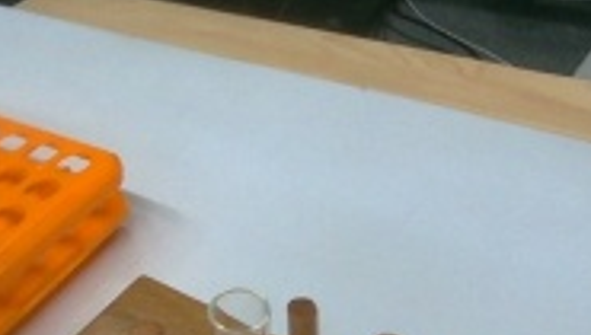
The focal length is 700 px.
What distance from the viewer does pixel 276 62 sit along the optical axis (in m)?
0.530

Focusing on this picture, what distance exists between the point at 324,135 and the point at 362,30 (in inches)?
57.60

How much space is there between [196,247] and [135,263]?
31 millimetres

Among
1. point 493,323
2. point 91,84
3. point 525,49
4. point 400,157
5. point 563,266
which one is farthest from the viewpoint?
point 525,49

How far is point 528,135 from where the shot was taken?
1.322ft

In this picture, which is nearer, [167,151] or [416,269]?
[416,269]

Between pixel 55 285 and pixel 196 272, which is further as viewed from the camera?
pixel 196 272

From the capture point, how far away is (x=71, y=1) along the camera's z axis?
0.660m

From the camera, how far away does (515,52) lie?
1.743 meters

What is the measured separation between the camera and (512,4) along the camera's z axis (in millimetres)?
1946

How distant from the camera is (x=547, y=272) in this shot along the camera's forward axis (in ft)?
1.048

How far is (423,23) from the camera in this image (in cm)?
189.6

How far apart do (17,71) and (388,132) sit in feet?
0.934

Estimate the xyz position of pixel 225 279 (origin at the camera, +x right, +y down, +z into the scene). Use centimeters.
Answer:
(-3.4, 5.3, 32.6)

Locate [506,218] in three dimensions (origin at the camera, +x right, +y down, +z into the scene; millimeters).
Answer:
(101, 25, 350)

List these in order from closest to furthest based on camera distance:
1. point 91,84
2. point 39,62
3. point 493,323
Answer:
point 493,323, point 91,84, point 39,62

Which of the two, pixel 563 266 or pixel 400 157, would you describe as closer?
pixel 563 266

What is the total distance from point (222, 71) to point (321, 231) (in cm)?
17.9

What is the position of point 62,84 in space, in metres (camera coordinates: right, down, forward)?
(-0.169, -0.060, 0.488)

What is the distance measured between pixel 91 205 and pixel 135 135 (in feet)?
0.397

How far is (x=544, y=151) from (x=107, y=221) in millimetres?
234

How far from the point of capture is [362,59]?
1.736 feet

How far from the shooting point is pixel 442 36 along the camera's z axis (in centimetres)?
183.9
